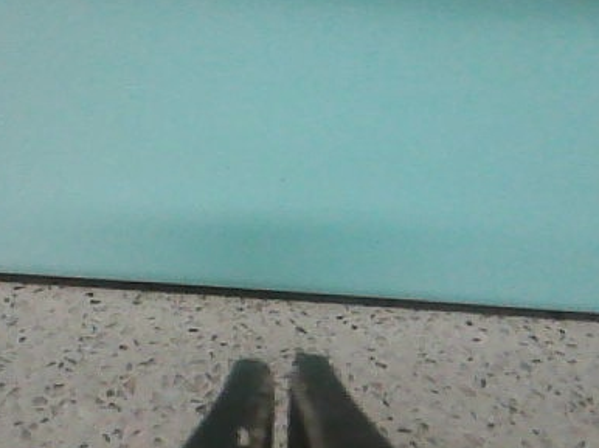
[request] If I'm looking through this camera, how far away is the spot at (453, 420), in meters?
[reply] Around 0.178 m
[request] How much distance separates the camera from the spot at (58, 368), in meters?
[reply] Around 0.176 m
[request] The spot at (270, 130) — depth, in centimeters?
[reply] Around 16.6 cm
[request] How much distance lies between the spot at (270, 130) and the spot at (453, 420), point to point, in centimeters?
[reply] Around 7.9 cm
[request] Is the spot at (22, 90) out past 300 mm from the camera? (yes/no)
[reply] No
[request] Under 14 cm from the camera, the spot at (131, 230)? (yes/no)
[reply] No
